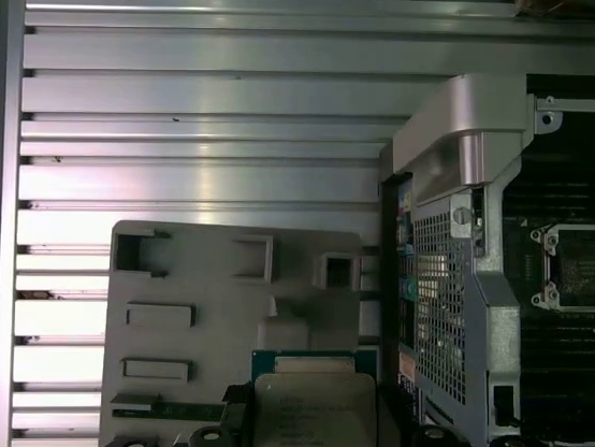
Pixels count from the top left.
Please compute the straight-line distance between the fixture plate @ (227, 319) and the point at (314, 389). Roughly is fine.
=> 23 cm
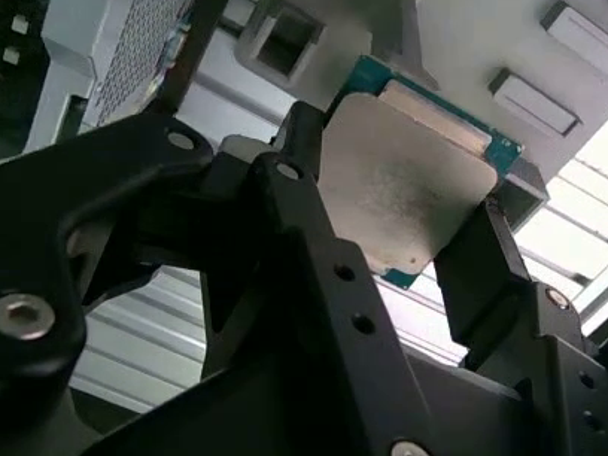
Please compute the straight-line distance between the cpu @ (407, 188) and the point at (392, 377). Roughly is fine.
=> 8 cm
